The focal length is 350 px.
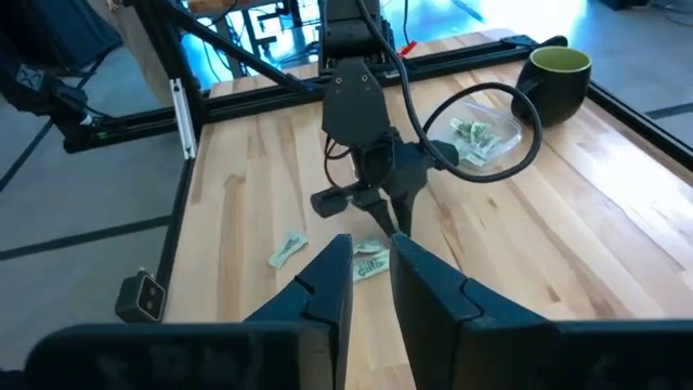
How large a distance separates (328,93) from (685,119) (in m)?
2.430

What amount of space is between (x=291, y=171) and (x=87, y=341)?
1.844 ft

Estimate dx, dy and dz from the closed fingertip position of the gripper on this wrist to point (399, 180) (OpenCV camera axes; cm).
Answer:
(4.9, -3.2, 27.6)

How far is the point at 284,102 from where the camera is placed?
0.737 meters

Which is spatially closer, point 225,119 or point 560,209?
point 560,209

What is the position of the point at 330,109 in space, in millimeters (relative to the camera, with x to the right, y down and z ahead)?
(-13, -76, 325)

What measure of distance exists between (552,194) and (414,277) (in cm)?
48.5

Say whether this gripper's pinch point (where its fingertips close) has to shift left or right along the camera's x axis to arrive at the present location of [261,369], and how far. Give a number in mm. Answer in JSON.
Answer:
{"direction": "left", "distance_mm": 19}

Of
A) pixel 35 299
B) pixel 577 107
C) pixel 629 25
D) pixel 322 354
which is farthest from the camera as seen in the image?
pixel 629 25

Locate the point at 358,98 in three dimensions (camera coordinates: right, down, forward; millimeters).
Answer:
(13, -86, 322)

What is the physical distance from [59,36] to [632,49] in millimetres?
4621

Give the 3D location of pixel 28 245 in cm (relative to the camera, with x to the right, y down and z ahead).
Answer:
(-159.4, 26.7, 175.9)

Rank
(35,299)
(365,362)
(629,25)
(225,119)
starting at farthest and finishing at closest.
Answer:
(629,25) > (35,299) > (225,119) > (365,362)

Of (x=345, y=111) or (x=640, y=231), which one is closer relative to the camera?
(x=345, y=111)

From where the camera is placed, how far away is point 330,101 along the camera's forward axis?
323mm

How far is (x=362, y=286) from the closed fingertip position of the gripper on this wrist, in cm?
32.6

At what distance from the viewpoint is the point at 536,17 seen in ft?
10.075

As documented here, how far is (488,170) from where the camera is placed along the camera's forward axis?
532 mm

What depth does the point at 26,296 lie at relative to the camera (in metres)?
1.528

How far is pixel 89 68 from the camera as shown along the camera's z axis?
3376 millimetres

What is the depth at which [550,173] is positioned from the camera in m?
0.513

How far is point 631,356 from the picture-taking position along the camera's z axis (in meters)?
0.035

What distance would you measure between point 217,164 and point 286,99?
20.8 cm

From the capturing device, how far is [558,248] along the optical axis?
0.423 meters

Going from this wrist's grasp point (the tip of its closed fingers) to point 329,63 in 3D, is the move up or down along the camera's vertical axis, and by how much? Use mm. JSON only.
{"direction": "up", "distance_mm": 157}

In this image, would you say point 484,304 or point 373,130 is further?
point 373,130

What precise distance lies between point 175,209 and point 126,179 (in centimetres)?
181.0
